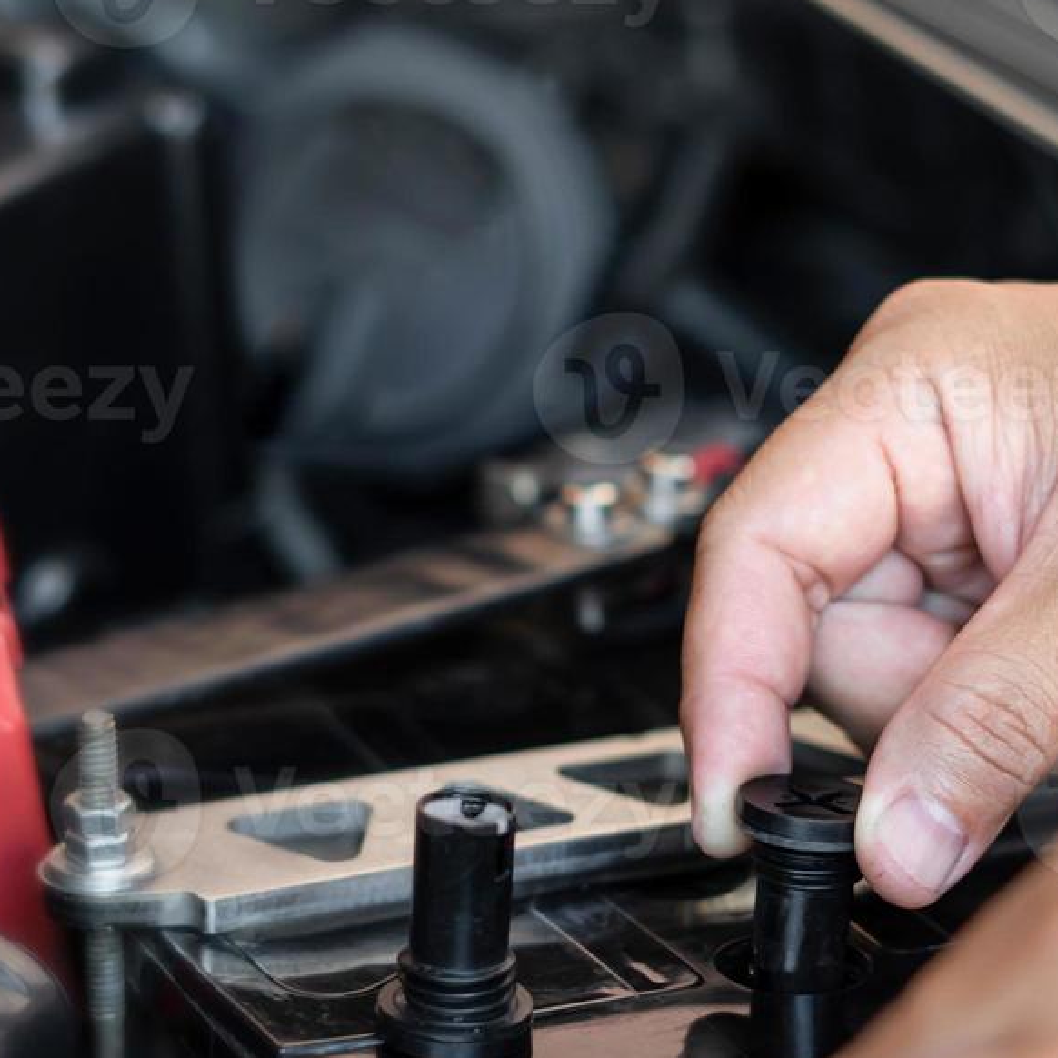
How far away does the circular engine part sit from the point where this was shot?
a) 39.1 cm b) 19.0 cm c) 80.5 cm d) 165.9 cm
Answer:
c
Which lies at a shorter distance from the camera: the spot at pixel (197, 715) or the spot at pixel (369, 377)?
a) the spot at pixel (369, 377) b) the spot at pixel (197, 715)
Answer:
b
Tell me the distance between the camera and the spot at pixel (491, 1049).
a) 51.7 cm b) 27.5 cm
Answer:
a
